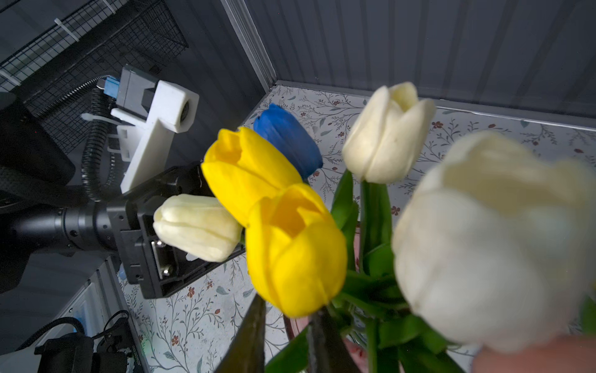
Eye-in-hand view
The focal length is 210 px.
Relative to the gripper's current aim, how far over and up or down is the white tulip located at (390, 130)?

right: 4.2 cm, then up: 6.7 cm

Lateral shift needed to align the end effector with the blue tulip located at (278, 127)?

left: 0.6 cm

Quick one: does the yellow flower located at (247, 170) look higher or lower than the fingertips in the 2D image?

higher

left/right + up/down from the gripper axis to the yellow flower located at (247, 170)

left: 1.7 cm, then up: 5.5 cm

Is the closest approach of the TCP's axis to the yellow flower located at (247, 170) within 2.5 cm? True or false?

false

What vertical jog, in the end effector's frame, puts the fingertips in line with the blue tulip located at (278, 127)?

up: 6.4 cm

